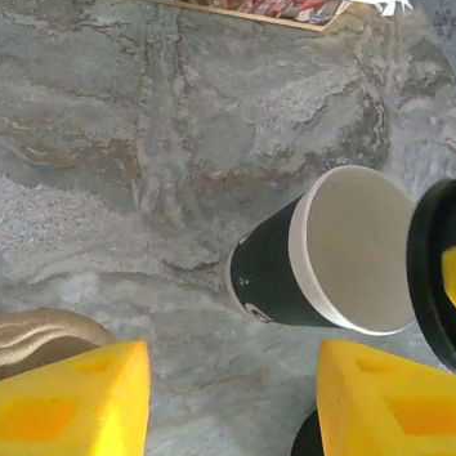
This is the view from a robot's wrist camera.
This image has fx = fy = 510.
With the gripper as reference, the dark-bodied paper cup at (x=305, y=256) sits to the right.
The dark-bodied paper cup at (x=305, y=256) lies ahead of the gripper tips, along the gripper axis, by 134 mm.
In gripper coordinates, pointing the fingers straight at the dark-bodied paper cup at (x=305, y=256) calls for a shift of 36 mm to the right and 66 mm down.
